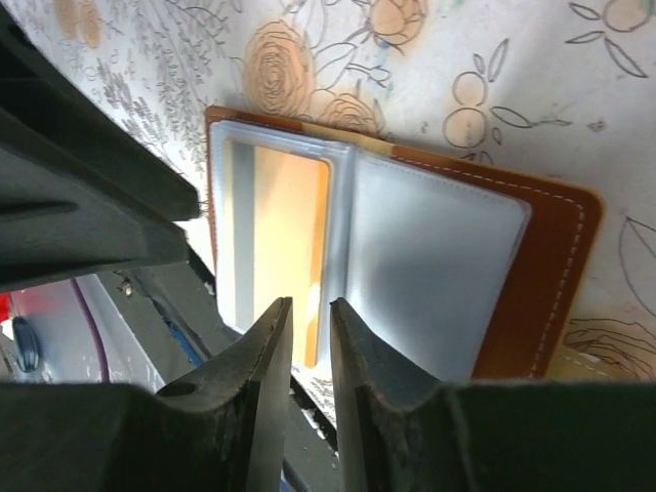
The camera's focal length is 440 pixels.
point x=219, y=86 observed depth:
19.4 centimetres
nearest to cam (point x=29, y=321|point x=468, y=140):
Point x=468, y=140
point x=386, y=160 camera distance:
13.6 centimetres
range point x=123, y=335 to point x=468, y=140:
33.1 centimetres
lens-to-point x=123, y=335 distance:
36.0 centimetres
